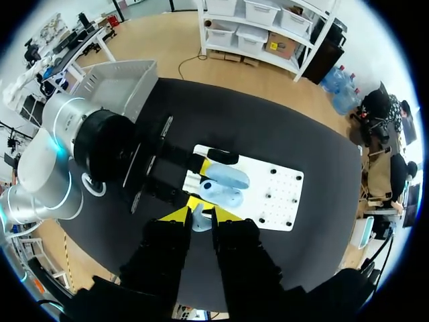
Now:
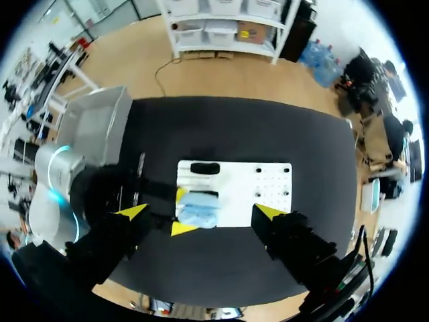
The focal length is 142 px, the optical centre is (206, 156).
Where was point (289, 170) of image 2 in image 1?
[301, 178]
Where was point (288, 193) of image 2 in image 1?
[296, 201]
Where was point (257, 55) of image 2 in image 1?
[281, 69]
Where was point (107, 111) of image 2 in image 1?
[130, 83]
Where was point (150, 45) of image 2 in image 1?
[179, 37]
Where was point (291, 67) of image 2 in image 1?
[312, 88]
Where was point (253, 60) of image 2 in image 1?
[277, 73]
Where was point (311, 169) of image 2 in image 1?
[320, 183]
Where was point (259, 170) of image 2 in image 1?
[274, 171]
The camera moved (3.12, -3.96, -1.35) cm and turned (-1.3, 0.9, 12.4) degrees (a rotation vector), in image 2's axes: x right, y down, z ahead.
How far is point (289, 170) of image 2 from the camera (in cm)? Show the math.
Same point in image 1: (301, 178)
Lens distortion: too large to triangulate
Depth ≈ 32.0 cm
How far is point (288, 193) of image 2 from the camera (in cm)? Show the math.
Same point in image 1: (296, 201)
Lens distortion: too large to triangulate
Depth ≈ 30.8 cm
